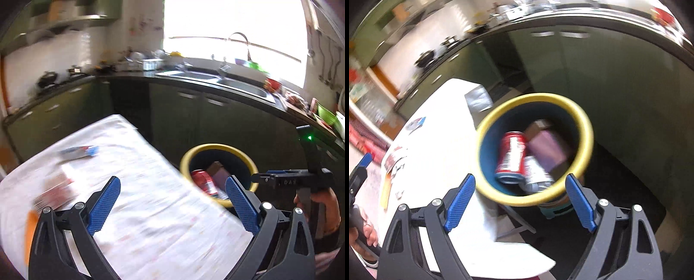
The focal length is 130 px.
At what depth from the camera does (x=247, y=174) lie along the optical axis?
0.37 metres

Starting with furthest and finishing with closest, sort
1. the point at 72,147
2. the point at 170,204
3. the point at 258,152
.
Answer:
the point at 258,152 → the point at 72,147 → the point at 170,204

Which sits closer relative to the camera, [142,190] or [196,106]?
[142,190]

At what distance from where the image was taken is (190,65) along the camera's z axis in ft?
3.53

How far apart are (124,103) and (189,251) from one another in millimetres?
1247

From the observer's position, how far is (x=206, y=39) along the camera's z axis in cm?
98.2

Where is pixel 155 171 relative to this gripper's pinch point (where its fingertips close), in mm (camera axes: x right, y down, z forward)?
(-36, 31, 160)

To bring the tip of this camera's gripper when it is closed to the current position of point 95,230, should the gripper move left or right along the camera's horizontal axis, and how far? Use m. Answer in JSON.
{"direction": "left", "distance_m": 0.047}

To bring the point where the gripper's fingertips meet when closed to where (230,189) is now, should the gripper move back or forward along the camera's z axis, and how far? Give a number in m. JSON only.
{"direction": "back", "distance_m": 0.030}

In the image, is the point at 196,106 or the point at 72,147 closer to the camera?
the point at 72,147

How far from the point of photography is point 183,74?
100.8cm

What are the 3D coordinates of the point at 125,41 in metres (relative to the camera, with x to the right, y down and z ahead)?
(-0.614, -1.355, 1.342)

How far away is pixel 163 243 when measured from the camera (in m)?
0.17

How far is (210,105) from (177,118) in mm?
262

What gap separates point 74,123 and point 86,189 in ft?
4.58

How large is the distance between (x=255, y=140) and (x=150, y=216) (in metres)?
0.66

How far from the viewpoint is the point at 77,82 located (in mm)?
1081

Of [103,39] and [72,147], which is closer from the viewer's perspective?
[72,147]

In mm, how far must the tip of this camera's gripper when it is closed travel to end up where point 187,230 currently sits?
129

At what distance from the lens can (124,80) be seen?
1.01 metres

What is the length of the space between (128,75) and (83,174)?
3.291 feet

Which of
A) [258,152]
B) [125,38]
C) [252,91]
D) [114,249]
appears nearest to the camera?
[114,249]

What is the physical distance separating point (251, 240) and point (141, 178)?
0.839 feet

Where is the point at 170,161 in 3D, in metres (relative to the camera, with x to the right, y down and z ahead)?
(-0.008, 0.173, 1.188)

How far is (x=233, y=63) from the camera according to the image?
942mm

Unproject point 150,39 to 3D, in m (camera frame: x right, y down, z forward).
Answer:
(-0.250, -1.223, 1.224)

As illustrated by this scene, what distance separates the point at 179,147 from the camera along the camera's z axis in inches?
40.16
